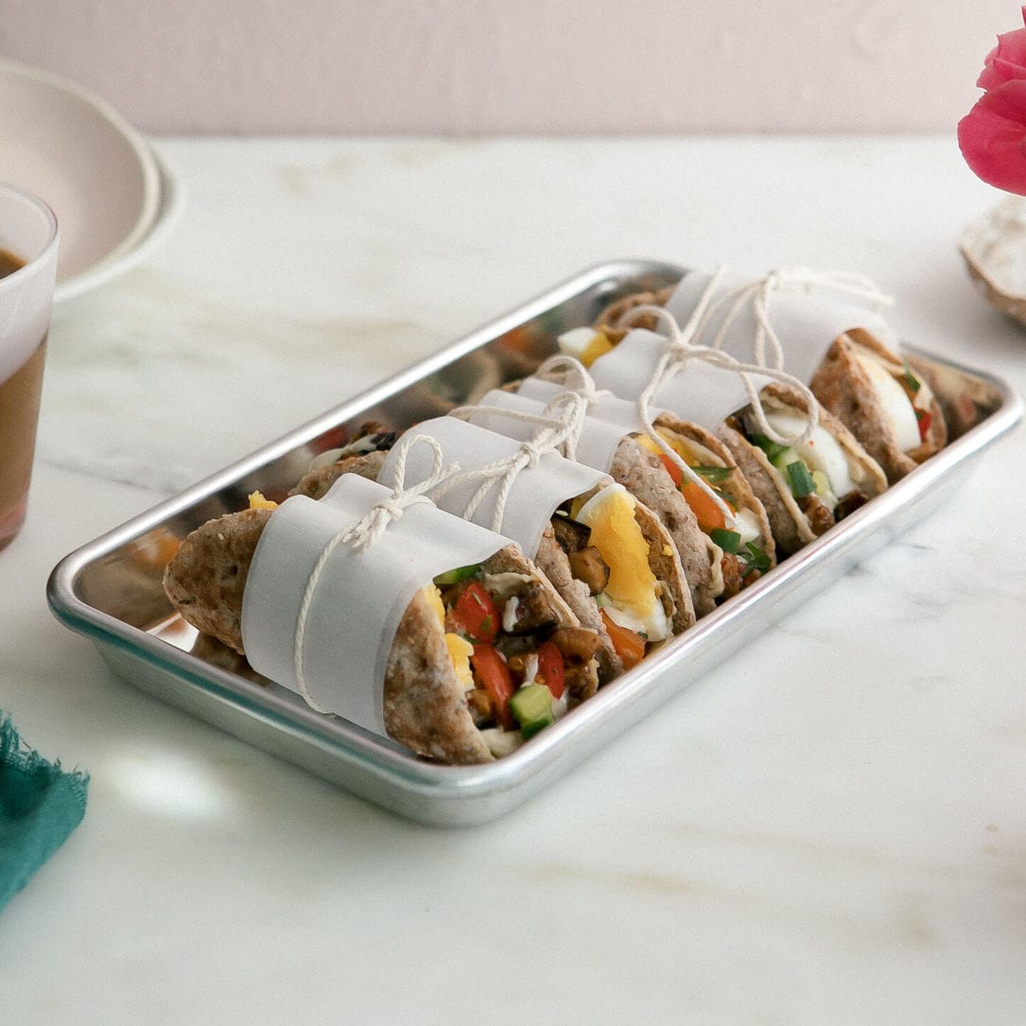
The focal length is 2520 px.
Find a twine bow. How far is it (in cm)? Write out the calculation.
Position in the image: (369, 533)
Opposite edges: (296, 682), (432, 440)
Span in the image = sqrt((432 - 296)^2 + (682 - 440)^2) = 278 px
Real span ≈ 7.9 cm
Distance = focal length * real span / span in the image = 2520 * 7.9 / 278 = 71.6 cm
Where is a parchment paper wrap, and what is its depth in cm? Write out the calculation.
Position in the image: (346, 589)
Opposite edges: (274, 677), (427, 457)
Span in the image = sqrt((427 - 274)^2 + (677 - 457)^2) = 268 px
Real span ≈ 7.5 cm
Distance = focal length * real span / span in the image = 2520 * 7.5 / 268 = 70.5 cm
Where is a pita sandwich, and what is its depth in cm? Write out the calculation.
Position in the image: (429, 647)
Opposite edges: (169, 565), (593, 692)
Span in the image = sqrt((593 - 169)^2 + (692 - 565)^2) = 443 px
Real span ≈ 12.4 cm
Distance = focal length * real span / span in the image = 2520 * 12.4 / 443 = 70.5 cm
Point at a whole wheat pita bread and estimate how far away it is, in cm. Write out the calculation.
Position in the image: (411, 650)
Opposite edges: (172, 560), (593, 686)
Span in the image = sqrt((593 - 172)^2 + (686 - 560)^2) = 439 px
Real span ≈ 12.0 cm
Distance = focal length * real span / span in the image = 2520 * 12.0 / 439 = 68.9 cm
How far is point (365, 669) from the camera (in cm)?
69.2
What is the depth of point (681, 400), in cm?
81.8
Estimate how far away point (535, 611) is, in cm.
71.2
